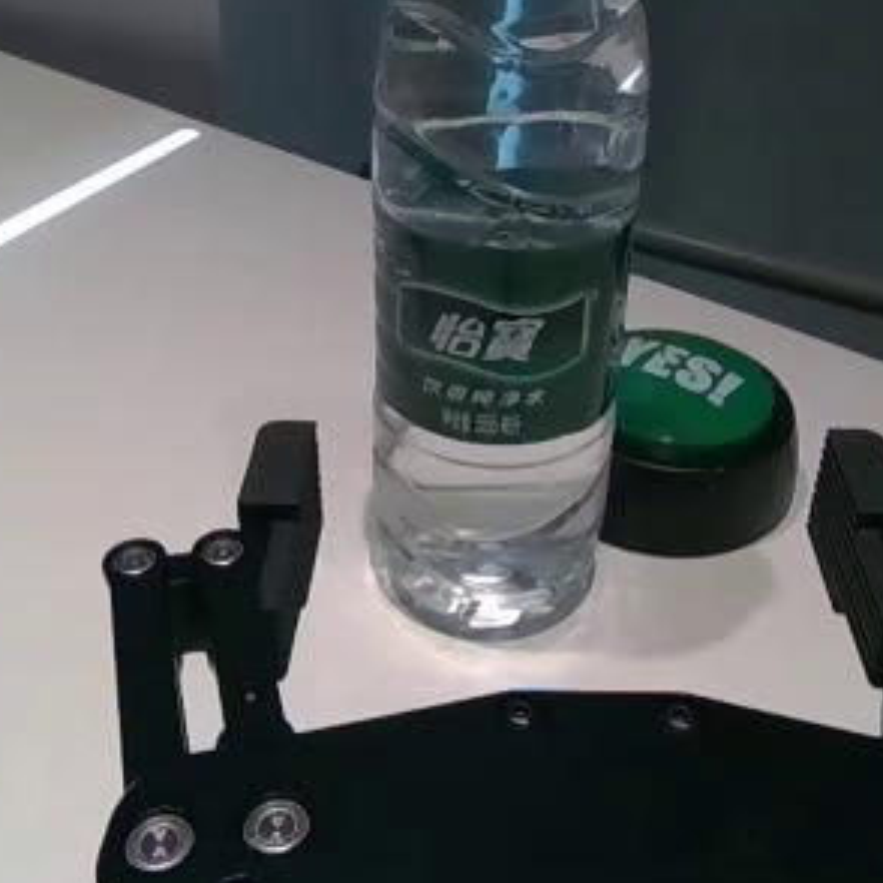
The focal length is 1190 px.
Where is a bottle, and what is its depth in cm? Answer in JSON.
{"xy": [500, 271], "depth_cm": 26.4}
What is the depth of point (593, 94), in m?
0.251
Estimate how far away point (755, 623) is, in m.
0.337
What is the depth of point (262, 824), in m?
0.103
